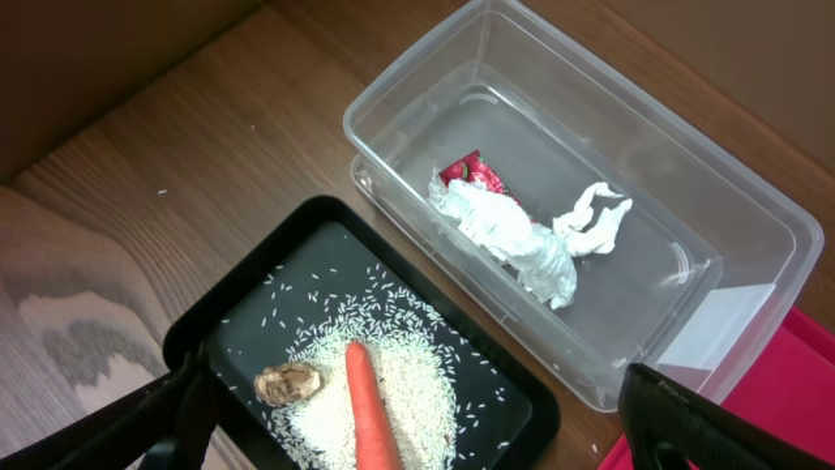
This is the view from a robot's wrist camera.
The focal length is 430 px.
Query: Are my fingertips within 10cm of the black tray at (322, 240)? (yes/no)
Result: No
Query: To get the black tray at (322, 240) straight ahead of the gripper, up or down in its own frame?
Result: Down
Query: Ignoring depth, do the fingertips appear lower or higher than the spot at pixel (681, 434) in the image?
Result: Higher
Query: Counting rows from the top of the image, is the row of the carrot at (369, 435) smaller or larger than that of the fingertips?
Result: Larger
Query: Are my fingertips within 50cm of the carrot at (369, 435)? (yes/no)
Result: Yes
